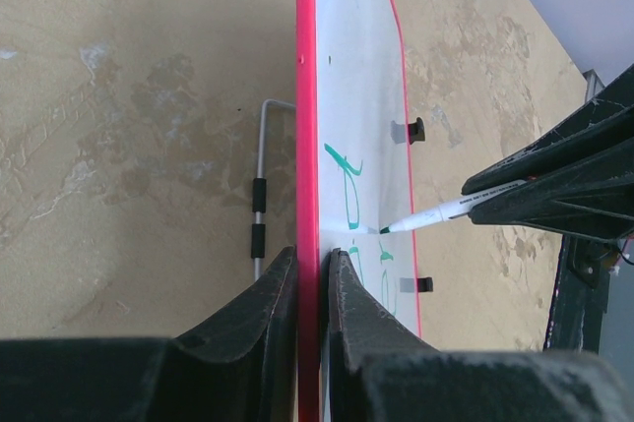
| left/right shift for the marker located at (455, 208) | 6.9 centimetres to the right |
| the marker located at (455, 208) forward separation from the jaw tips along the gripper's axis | 5.9 centimetres |
